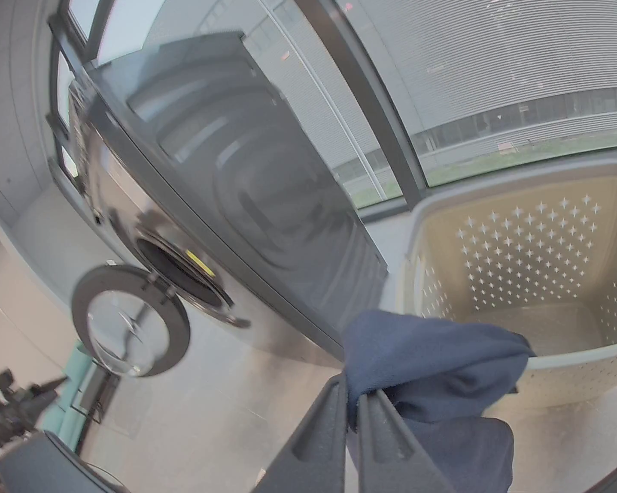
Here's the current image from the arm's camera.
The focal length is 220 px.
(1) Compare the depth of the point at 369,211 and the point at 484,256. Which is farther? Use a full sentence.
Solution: Of the point at 369,211 and the point at 484,256, the one farther from the camera is the point at 369,211.
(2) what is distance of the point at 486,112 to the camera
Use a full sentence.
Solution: The estimated depth of the point at 486,112 from the camera is 574mm.
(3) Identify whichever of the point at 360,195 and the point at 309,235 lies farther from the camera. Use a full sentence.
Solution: Seen from the camera, of the point at 360,195 and the point at 309,235 the further one is the point at 360,195.
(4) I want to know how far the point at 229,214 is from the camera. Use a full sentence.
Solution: Seen from the camera, the point at 229,214 lies at a depth of 361mm.
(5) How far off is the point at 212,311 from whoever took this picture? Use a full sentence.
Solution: The point at 212,311 lies at roughly 711mm from the camera.
